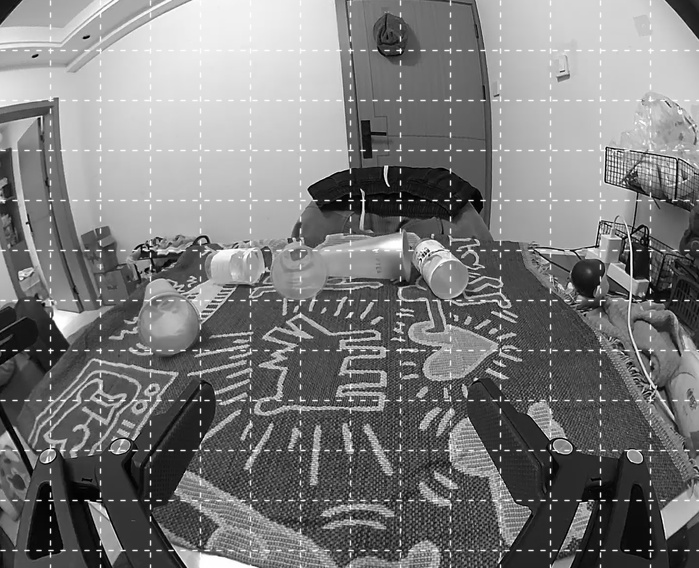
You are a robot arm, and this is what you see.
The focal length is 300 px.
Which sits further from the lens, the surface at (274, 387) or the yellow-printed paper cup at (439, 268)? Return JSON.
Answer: {"result": "yellow-printed paper cup at (439, 268)"}
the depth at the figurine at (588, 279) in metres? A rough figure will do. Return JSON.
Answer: {"result_m": 0.35}
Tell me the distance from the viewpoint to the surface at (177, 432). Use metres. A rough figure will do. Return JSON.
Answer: {"result_m": 0.07}
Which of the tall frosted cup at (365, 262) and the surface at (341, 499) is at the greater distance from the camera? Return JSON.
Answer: {"result": "tall frosted cup at (365, 262)"}
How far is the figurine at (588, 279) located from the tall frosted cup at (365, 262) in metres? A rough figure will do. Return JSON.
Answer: {"result_m": 0.37}
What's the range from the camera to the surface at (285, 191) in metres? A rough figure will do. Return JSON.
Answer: {"result_m": 1.86}
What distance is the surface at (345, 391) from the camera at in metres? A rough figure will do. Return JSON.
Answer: {"result_m": 0.29}
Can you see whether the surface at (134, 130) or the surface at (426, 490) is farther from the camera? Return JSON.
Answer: {"result": "surface at (134, 130)"}
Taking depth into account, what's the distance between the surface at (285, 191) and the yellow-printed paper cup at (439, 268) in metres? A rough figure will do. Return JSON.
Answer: {"result_m": 1.63}
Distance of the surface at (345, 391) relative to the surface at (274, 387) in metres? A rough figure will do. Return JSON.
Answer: {"result_m": 0.08}
